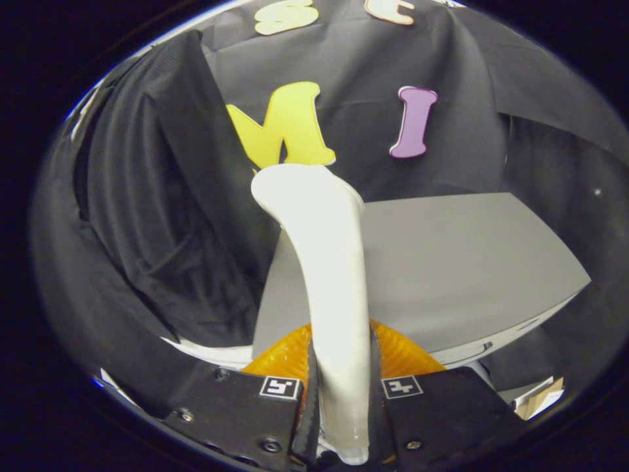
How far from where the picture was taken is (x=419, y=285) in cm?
22.2

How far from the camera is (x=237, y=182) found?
0.258m

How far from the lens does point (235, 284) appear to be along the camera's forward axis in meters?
0.276

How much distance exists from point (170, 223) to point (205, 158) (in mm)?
91

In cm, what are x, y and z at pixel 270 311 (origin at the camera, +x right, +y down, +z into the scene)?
(-5.9, 10.9, 24.9)

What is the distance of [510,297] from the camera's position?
0.152 meters

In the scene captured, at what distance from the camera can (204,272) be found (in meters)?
0.241

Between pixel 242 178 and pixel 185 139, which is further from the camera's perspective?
pixel 242 178

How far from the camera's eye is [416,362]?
0.075 meters

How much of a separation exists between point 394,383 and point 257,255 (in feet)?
0.925

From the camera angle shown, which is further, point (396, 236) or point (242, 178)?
point (396, 236)

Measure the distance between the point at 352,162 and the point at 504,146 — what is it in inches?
23.08

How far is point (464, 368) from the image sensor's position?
52 millimetres

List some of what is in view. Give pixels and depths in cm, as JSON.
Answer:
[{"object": "white plastic garment steamer handle", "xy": [331, 288], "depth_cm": 11.6}, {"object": "grey tabletop", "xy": [458, 262], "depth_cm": 22.7}]

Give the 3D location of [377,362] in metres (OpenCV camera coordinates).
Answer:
(0.027, 0.069, 0.080)

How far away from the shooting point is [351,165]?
0.656m

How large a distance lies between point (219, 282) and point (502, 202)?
528mm

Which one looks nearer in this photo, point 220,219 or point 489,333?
point 489,333
